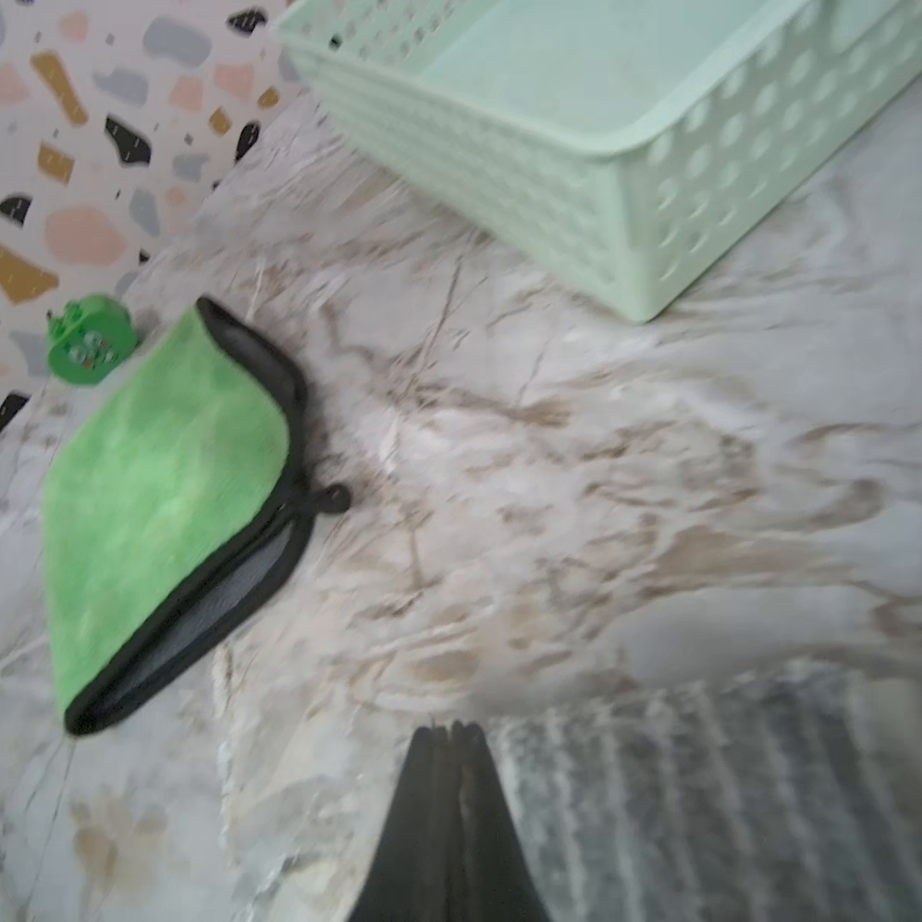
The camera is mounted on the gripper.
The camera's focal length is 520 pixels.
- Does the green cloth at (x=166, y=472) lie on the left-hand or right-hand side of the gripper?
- left
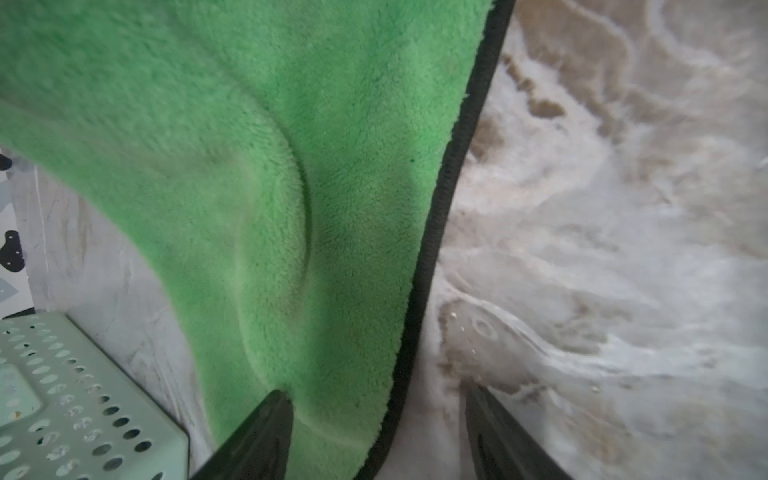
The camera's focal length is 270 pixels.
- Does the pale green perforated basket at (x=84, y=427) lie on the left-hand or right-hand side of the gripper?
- left
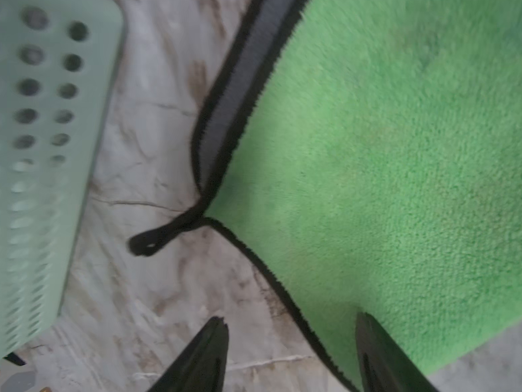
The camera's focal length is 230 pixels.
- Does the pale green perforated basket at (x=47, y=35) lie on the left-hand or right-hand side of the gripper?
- left
